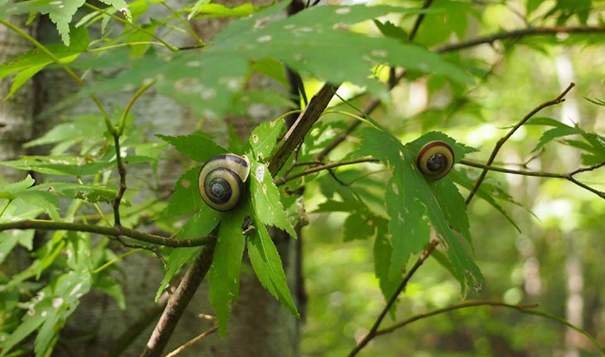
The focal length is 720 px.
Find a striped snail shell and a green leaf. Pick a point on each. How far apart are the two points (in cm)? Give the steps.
Striped snail shell: pixel (224, 181), depth ≈ 35.4 cm
Green leaf: pixel (419, 205), depth ≈ 35.6 cm
Gap in the image plane ≈ 9.7 cm
Depth gap = 35.6 - 35.4 = 0.2 cm
Distance = √(gap in the image plane² + depth gap²) = √(9.7² + 0.2²) = 9.7 cm
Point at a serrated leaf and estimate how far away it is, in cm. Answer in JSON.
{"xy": [285, 46], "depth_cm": 26.5}
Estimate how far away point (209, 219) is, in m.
0.375
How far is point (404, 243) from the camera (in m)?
0.344
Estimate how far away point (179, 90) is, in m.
0.248
